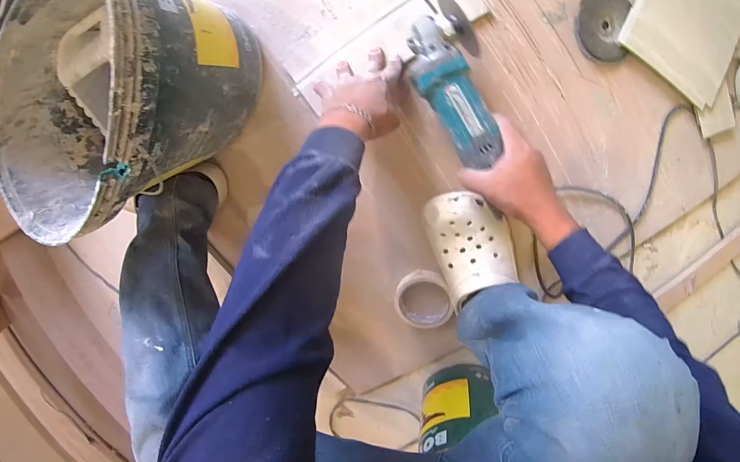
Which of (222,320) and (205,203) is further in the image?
(205,203)

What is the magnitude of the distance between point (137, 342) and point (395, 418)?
22.71 inches

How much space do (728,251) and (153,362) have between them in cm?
97.9

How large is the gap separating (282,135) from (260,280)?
1.211 feet

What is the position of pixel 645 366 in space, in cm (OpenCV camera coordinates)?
(14.2, 6.9, 14.6)

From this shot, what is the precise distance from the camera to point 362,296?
61.6 centimetres

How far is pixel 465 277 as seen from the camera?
0.506 m

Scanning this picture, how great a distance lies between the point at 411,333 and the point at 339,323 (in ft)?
0.423

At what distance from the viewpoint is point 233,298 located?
232 mm

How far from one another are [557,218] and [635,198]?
9.67 inches

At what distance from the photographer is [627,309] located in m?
0.302

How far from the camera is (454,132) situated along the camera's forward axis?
1.367ft

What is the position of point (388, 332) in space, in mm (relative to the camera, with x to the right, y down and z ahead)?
(30, 175, 627)

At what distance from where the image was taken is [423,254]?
0.578 metres

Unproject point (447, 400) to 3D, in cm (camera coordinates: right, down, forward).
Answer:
(12.5, 28.2, 56.8)

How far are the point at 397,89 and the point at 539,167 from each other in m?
0.225

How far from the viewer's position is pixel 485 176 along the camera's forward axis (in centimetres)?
41.1

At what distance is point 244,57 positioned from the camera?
17.65 inches

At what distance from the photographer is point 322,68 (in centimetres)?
49.6
